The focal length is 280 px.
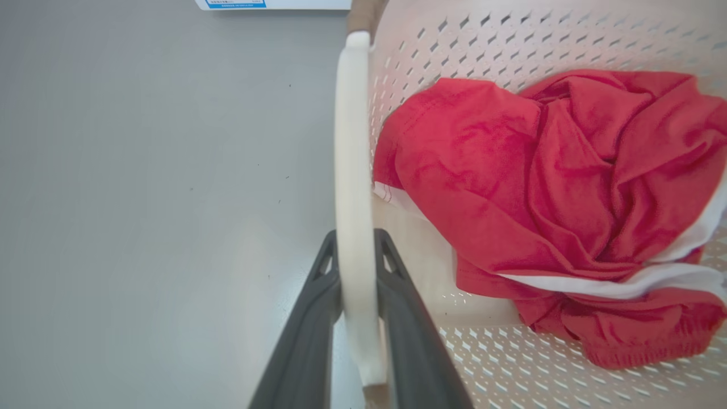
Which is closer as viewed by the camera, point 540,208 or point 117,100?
point 540,208

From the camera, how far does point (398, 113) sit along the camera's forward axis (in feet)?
0.69

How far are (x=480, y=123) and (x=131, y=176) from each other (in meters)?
0.29

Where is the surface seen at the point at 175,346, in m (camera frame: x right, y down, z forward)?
(-0.158, 0.129, 0.230)

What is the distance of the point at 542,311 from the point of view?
0.20m

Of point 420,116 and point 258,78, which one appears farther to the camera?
point 258,78

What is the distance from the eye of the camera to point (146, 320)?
231 mm

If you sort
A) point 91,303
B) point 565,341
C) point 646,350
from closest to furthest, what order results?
point 646,350
point 565,341
point 91,303

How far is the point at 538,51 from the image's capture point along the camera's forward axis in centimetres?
17.9

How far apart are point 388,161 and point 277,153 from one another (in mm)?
98

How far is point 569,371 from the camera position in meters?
0.16

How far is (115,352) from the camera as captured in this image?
0.23m

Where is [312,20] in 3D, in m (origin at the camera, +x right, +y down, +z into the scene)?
(-0.045, -0.160, 0.251)

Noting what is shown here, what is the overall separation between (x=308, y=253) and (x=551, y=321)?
0.634 feet

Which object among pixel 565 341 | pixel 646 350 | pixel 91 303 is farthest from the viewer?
pixel 91 303

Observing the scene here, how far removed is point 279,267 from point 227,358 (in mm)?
88

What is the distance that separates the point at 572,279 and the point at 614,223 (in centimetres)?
4.7

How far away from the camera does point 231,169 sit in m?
0.24

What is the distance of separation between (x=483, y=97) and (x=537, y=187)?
0.07 metres

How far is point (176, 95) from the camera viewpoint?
0.24m

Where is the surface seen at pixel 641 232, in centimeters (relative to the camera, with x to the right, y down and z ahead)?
(17.0, 2.3, 16.0)

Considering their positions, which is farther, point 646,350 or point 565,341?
point 565,341

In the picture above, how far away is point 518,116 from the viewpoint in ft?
0.65
